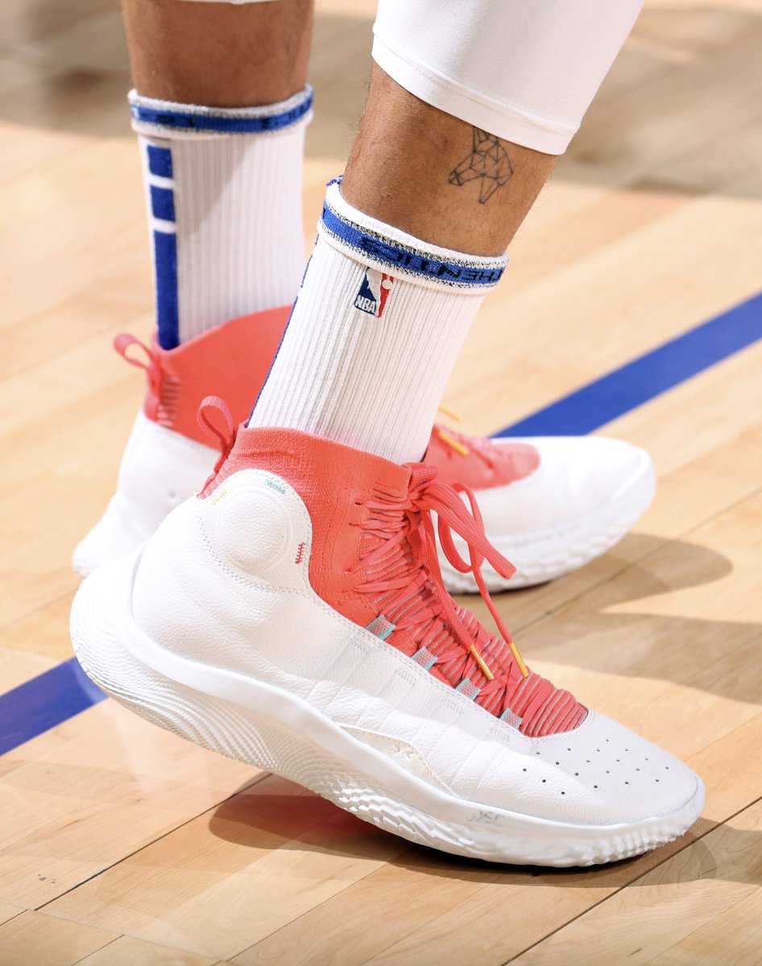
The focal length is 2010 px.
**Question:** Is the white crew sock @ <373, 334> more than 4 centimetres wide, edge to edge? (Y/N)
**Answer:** Y

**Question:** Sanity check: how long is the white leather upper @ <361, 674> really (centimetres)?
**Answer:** I'd put the white leather upper @ <361, 674> at 26.7 centimetres.

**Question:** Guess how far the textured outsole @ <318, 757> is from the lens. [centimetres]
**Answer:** The depth is 94.1 centimetres.

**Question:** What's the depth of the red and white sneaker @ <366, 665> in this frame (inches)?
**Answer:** The depth is 36.6 inches.

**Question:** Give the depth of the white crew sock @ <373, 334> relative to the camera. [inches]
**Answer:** Roughly 34.8 inches.

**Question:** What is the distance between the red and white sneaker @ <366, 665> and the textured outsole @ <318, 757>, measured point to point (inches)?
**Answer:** I get 2.0 inches.

